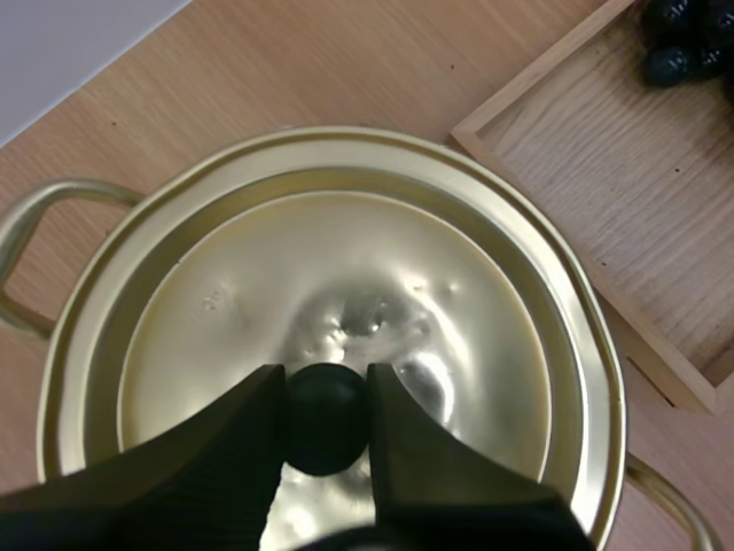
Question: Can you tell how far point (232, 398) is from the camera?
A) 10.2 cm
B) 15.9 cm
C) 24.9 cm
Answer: A)

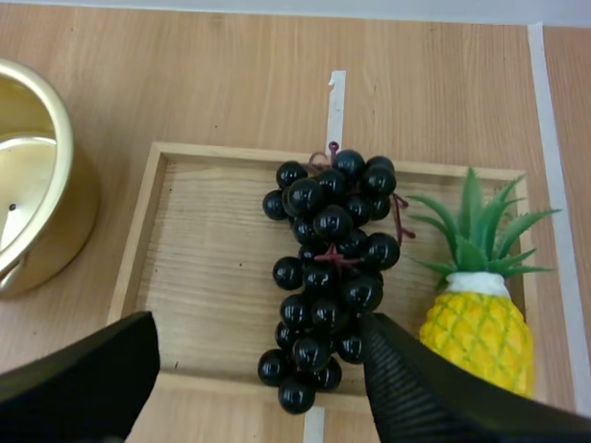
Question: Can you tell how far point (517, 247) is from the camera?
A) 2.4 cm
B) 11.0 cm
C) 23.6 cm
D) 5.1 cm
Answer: C)

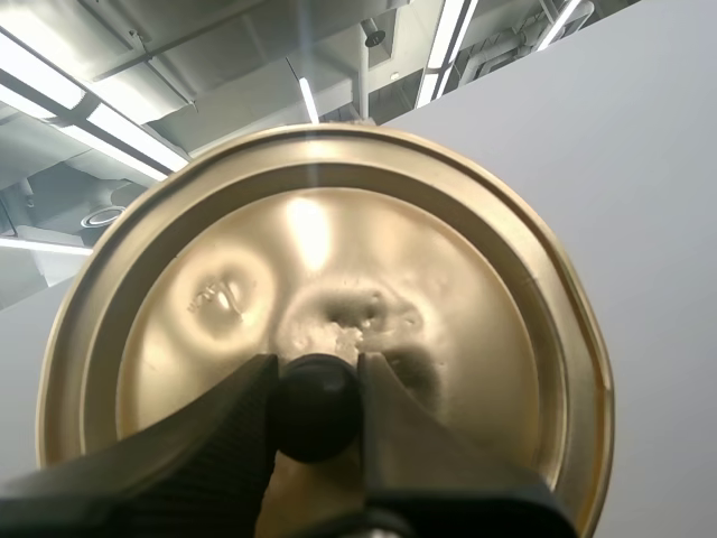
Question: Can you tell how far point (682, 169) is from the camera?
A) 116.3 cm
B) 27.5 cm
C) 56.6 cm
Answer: B)

